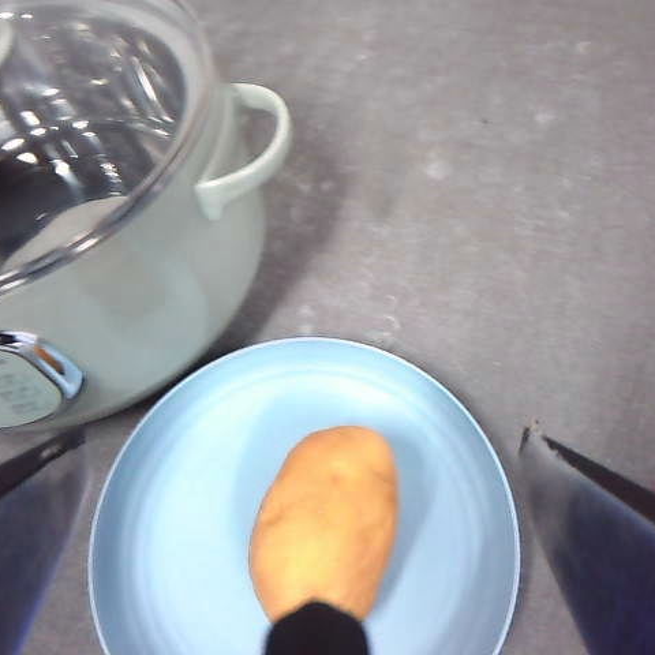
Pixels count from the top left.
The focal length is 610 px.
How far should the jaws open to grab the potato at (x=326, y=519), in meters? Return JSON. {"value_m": 0.062}
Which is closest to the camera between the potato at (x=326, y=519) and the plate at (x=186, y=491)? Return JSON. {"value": "potato"}
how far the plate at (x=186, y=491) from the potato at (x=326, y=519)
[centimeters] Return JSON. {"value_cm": 10.1}
